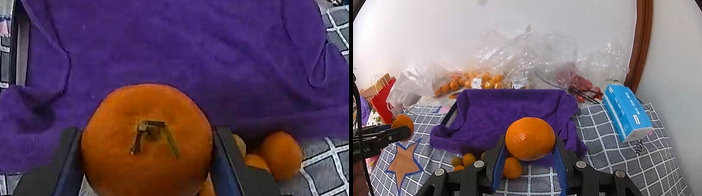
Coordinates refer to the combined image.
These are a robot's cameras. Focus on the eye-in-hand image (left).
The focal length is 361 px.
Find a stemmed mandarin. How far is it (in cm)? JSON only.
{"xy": [147, 147], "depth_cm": 9.4}
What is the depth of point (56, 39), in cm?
31.6
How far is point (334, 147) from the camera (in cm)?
31.1
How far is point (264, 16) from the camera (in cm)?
41.1
